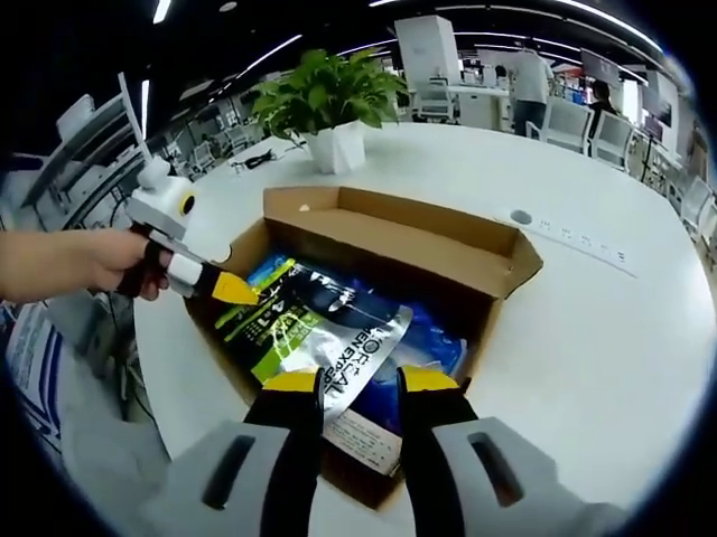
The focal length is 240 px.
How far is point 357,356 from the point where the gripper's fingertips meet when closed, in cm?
3.9

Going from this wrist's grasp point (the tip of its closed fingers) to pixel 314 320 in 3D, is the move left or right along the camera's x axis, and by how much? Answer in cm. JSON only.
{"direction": "left", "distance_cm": 5.0}

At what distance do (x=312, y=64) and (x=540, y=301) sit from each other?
59.0 cm

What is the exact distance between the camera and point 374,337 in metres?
0.172

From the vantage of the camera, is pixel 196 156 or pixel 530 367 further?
pixel 196 156

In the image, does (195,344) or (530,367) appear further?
(195,344)

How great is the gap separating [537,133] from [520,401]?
212.3 centimetres

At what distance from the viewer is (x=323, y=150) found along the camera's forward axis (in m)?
0.535

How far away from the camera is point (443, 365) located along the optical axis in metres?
0.153

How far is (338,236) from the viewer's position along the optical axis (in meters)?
0.242

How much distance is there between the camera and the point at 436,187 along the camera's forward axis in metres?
0.436

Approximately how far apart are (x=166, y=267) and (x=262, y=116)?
0.499 meters

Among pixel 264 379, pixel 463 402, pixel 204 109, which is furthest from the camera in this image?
pixel 204 109

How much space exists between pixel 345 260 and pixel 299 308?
68mm

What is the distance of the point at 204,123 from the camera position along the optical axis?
420.1 cm

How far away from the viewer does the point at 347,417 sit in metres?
0.128

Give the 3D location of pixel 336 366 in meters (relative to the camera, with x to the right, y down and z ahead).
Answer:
(-0.017, 0.074, 0.159)

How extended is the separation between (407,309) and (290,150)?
3.169 feet

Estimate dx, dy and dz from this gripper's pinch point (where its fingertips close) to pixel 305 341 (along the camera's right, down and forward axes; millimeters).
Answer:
(-55, 7, 52)

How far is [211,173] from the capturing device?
1140 mm

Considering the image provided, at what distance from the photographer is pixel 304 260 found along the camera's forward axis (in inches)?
11.79

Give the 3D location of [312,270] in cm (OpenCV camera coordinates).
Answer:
(-5.0, 0.6, 24.4)

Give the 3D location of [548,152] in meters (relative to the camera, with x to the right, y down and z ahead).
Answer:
(0.592, -0.351, 0.500)

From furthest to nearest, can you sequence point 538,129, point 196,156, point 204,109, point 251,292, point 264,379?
point 204,109
point 196,156
point 538,129
point 251,292
point 264,379

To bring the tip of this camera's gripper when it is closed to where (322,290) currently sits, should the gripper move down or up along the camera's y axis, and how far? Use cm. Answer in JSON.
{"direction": "up", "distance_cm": 3.1}

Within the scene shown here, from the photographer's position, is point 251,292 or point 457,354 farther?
point 251,292

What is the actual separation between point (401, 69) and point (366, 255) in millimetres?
5912
